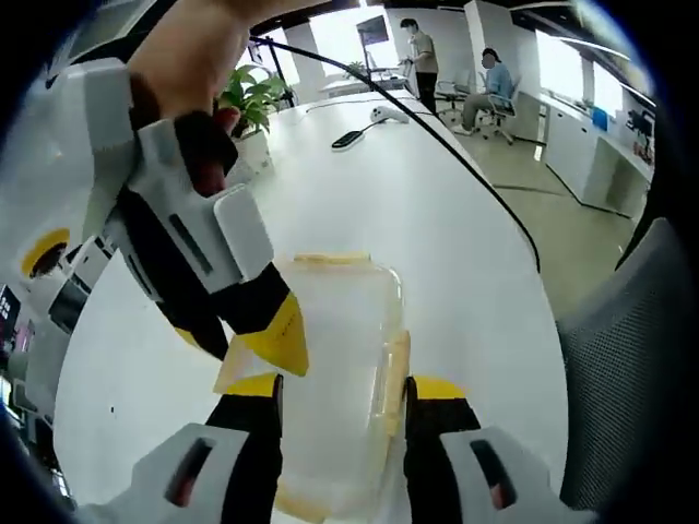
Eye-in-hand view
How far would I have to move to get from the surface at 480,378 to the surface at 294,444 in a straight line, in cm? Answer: around 17.1 cm
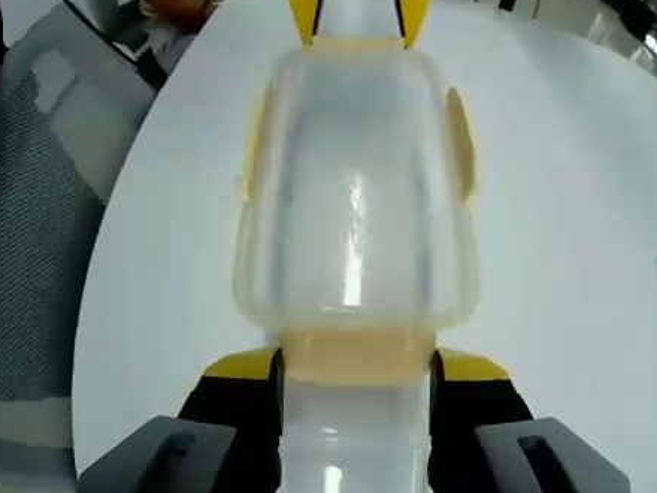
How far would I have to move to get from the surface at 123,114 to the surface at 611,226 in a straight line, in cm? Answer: around 54.5 cm
